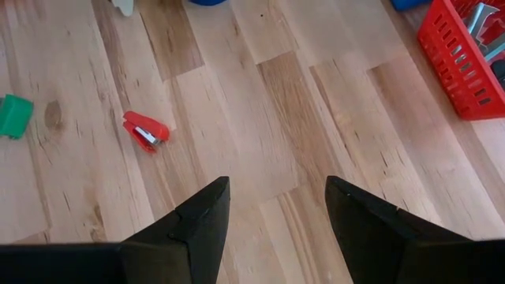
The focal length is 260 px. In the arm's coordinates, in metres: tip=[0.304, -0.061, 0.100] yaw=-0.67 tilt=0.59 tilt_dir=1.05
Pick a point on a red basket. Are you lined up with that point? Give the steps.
Red basket: at (474, 91)
Going straight down, the gripper lands at: (282, 194)
Offset right in the image ≈ 0.142 m
Offset up in the image ≈ 0.073 m
Image right, in the arm's axes = (cos(yaw), sin(yaw)) = (cos(-0.67), sin(-0.67)) = (0.784, -0.621)
Image up, in the arm's axes = (-sin(yaw), cos(yaw)) = (0.621, 0.784)
Move = offset right × image right + offset up × image up = 0.142 × (0.784, -0.621) + 0.073 × (0.621, 0.784) = (0.157, -0.031) m
Target = tip + move = (0.304, -0.061) + (0.157, -0.031) = (0.461, -0.092) m
Distance to move = √(0.157² + (-0.031)²) = 0.160 m
Lined up (within 0.02 m)? 0.160 ≥ 0.02, so no
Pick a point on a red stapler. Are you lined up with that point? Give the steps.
Red stapler: at (150, 132)
Going straight down, the gripper lands at: (282, 194)
Offset right in the image ≈ -0.112 m
Offset up in the image ≈ 0.051 m
Image right, in the arm's axes = (cos(yaw), sin(yaw)) = (cos(-0.67), sin(-0.67)) = (0.784, -0.621)
Image up, in the arm's axes = (-sin(yaw), cos(yaw)) = (0.621, 0.784)
Move = offset right × image right + offset up × image up = -0.112 × (0.784, -0.621) + 0.051 × (0.621, 0.784) = (-0.056, 0.110) m
Target = tip + move = (0.304, -0.061) + (-0.056, 0.110) = (0.248, 0.049) m
Distance to move = √((-0.056)² + 0.110²) = 0.123 m
Lined up (within 0.02 m)? 0.123 ≥ 0.02, so no
